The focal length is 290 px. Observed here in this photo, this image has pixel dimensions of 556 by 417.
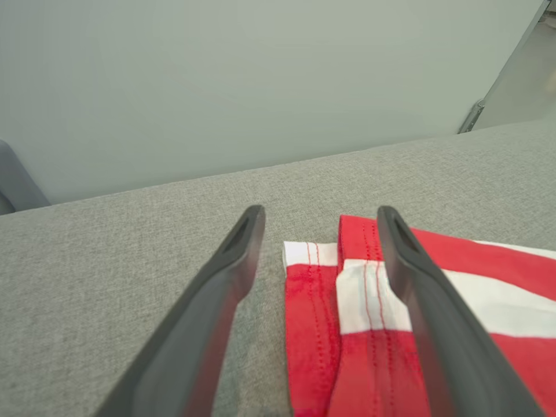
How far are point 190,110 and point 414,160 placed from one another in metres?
0.303

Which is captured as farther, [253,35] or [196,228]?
[253,35]

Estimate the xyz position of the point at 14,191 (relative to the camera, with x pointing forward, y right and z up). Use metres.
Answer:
(0.392, -0.345, 0.022)

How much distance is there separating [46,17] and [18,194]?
0.781 feet

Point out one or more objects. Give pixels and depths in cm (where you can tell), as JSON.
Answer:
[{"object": "wall", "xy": [230, 87], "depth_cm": 38.6}, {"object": "garment", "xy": [520, 324]}]

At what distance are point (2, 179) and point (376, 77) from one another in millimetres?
547

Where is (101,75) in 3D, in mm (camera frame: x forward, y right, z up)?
(327, -198, 151)

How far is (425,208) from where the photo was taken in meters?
0.181

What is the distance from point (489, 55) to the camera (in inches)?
18.89

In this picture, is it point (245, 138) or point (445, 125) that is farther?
point (445, 125)

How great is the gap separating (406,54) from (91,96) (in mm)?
456

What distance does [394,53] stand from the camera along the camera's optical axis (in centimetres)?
42.4

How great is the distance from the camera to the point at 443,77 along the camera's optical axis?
48.8cm

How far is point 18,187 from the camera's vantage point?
389 mm

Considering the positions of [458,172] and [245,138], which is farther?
[245,138]

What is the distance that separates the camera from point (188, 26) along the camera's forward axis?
0.318 m

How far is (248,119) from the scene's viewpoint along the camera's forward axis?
1.407 ft

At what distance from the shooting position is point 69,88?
12.88 inches
